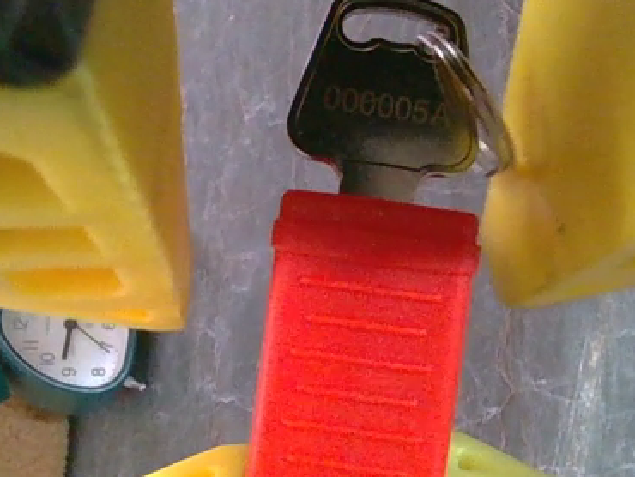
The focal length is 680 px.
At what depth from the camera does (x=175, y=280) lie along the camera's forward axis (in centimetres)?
6.6

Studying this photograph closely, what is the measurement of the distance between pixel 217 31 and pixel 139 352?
19.7 cm

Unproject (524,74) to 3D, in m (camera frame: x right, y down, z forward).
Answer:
(0.027, -0.022, 0.088)

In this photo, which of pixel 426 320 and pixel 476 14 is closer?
pixel 426 320

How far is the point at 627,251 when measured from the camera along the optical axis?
6.6 centimetres

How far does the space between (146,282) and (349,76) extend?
0.035 m

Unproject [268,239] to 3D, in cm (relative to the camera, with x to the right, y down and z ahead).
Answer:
(-2.3, 0.0, 32.3)

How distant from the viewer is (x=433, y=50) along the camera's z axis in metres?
0.079

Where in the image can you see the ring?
(471, 100)

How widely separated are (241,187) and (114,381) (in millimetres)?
128

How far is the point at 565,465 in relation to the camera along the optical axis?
18.8cm

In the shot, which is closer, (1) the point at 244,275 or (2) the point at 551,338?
(2) the point at 551,338

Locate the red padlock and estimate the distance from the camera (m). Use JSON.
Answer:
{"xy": [356, 398], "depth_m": 0.066}

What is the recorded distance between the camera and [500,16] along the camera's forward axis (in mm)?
234

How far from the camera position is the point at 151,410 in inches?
15.05

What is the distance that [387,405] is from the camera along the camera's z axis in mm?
65

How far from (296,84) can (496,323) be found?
167mm

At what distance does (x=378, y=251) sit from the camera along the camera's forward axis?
67 mm
